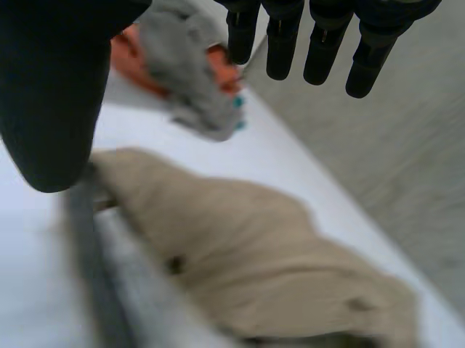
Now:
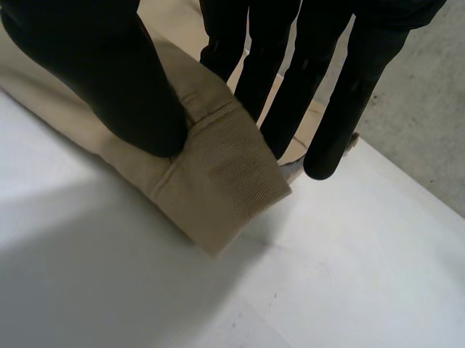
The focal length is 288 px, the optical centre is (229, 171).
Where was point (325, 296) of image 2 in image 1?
out of view
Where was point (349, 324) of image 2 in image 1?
out of view
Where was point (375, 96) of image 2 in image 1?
[450, 262]
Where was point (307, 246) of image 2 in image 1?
out of view
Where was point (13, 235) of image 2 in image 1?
out of view
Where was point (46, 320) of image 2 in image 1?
out of view
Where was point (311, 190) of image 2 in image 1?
out of view
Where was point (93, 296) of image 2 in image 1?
out of view
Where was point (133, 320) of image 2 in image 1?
out of view
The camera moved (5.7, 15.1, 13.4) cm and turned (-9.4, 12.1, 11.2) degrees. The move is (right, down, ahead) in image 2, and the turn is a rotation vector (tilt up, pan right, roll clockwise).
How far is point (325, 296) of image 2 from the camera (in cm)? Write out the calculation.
Match in image 1: out of view, so can't triangulate
Depth ≈ 16.0 cm
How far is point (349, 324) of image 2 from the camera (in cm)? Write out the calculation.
Match in image 1: out of view, so can't triangulate
Depth ≈ 15.3 cm
